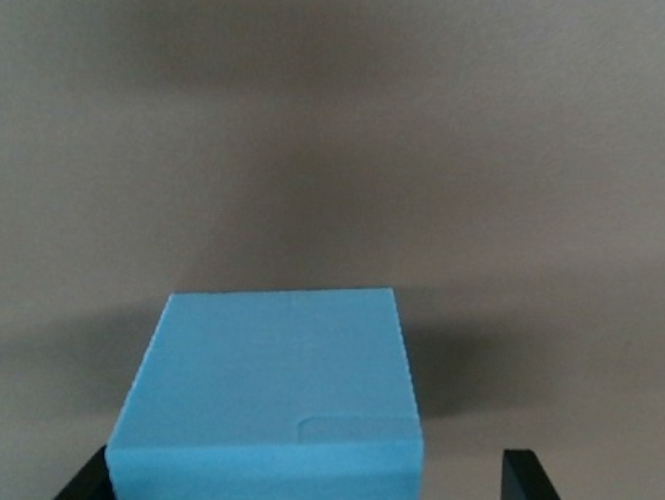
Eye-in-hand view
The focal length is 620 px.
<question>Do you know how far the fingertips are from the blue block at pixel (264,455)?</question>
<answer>5.0 cm</answer>
